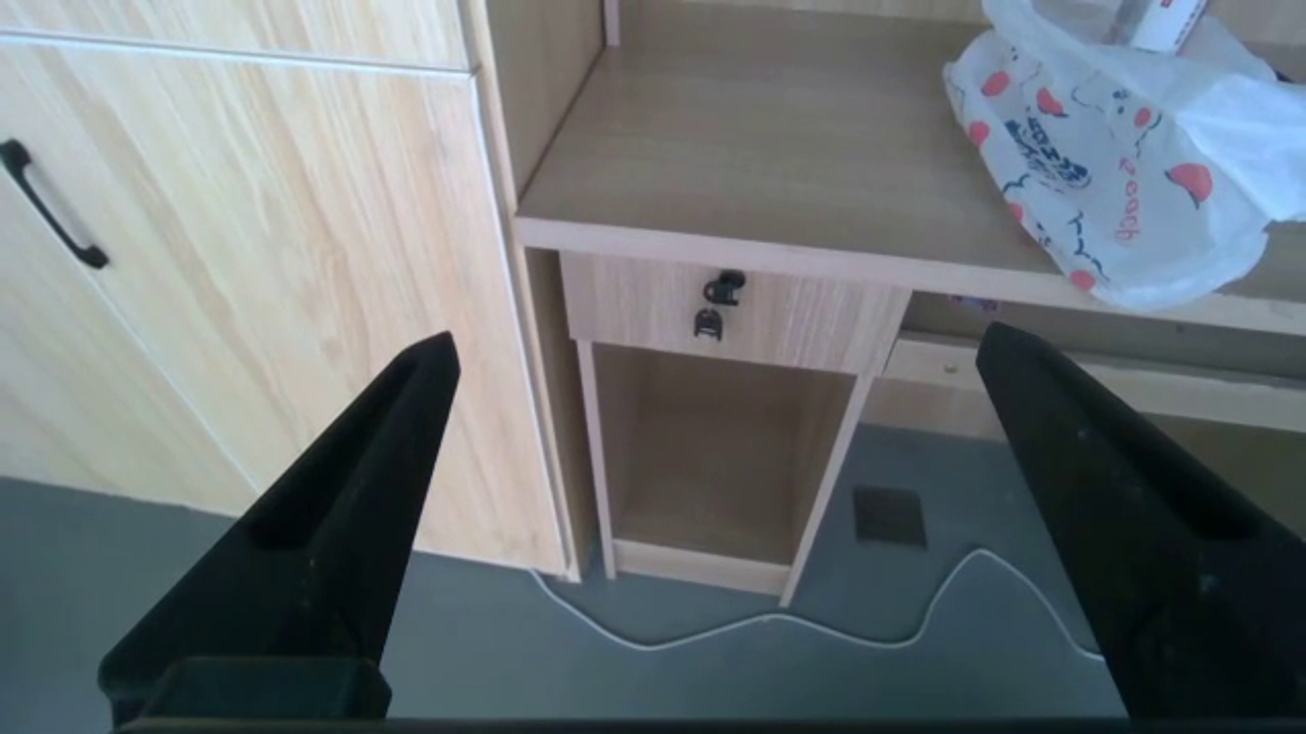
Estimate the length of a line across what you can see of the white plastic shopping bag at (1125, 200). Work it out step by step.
Physical span ≈ 17.2 cm
Edges: (1125, 47), (1125, 306)
Span in pixels = 306 − 47 = 259 px
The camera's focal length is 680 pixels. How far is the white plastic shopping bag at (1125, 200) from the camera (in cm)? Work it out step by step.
Distance from the camera = focal length × physical span / span in pixels = 680 × 17.2 / 259 = 45.2 cm
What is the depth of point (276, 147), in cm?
52.3
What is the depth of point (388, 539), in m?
0.10
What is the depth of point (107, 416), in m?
0.87
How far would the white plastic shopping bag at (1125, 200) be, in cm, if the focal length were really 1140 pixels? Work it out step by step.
Distance from the camera = focal length × physical span / span in pixels = 1140 × 17.2 / 259 = 75.7 cm
